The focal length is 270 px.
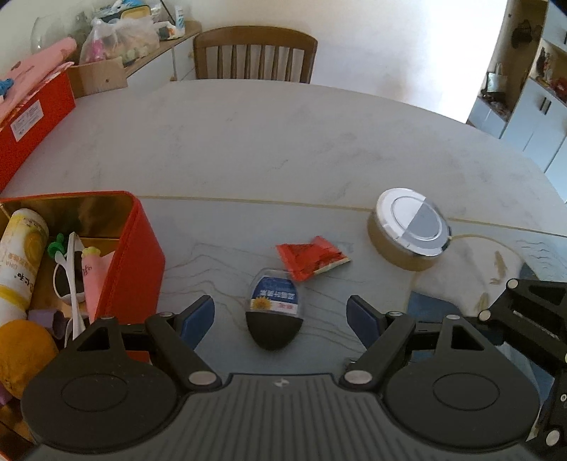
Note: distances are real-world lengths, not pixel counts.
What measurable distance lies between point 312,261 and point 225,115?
0.841ft

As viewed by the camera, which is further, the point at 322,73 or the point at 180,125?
the point at 322,73

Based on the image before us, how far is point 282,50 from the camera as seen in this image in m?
0.819

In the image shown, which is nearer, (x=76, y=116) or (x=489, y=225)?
(x=489, y=225)

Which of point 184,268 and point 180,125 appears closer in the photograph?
point 184,268

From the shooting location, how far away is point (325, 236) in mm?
217

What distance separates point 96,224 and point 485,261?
36.2 cm

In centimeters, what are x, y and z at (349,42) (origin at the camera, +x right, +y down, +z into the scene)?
(27.5, -77.5, 82.4)

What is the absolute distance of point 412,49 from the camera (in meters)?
0.804

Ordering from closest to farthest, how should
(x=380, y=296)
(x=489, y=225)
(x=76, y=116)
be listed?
(x=380, y=296) < (x=489, y=225) < (x=76, y=116)

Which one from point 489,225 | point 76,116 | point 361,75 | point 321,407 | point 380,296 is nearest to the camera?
point 321,407

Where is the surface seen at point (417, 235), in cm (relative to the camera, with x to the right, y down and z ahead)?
(11.1, -0.1, 19.5)

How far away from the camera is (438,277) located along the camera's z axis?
199mm

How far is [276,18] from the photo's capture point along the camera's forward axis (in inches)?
29.92

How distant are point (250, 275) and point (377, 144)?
24.4 cm

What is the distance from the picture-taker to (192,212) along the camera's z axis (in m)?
0.223

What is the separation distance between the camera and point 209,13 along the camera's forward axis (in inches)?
28.58

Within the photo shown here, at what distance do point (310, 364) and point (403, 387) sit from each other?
0.114 meters

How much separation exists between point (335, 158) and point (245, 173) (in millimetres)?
103

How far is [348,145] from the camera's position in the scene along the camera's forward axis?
12.01 inches

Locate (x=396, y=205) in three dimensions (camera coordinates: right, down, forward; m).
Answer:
(0.100, -0.027, 0.214)

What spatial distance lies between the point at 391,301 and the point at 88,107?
57.2 centimetres

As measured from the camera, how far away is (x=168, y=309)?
16.9 cm
